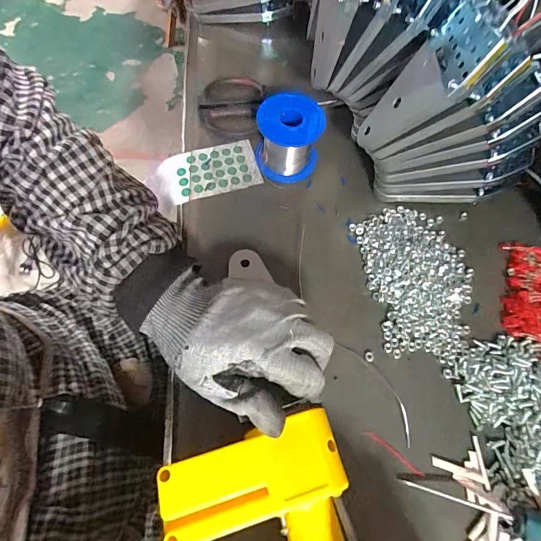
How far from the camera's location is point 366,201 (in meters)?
0.38

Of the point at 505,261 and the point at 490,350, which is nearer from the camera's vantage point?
the point at 490,350

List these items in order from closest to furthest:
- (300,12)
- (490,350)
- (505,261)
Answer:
(490,350), (505,261), (300,12)

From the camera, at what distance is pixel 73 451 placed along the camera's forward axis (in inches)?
13.33

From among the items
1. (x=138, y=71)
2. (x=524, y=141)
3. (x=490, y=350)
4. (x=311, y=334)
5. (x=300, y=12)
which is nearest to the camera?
(x=311, y=334)

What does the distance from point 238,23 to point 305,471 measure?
0.51m

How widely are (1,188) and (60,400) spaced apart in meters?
0.16

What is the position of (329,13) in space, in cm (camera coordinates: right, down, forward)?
(4.9, -21.3, 27.7)

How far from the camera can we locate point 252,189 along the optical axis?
378 millimetres

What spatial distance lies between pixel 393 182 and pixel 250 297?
18.8cm

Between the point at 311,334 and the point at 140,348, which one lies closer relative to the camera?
the point at 311,334

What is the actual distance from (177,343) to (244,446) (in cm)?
7.8

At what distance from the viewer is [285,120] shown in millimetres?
336

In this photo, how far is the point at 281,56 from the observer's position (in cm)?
45.3

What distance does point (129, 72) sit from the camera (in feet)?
5.10

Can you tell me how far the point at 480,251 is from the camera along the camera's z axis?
1.226 ft

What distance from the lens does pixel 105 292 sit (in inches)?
11.08

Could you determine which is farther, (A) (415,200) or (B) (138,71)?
(B) (138,71)

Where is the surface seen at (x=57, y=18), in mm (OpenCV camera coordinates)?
(-1146, -1363, 1823)

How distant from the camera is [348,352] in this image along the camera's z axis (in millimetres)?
328

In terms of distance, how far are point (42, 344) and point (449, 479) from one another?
0.36 m

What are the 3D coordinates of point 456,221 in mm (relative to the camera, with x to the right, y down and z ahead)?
(192, -54, 379)

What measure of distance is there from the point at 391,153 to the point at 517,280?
17.1cm
